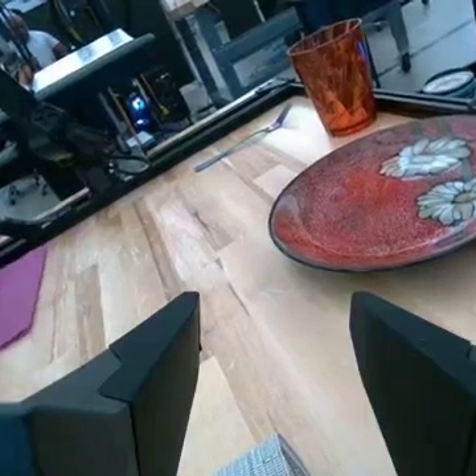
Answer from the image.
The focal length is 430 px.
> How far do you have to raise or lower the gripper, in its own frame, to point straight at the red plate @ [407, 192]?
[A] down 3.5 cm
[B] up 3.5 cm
[A]
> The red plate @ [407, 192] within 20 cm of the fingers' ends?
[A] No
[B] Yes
[A]
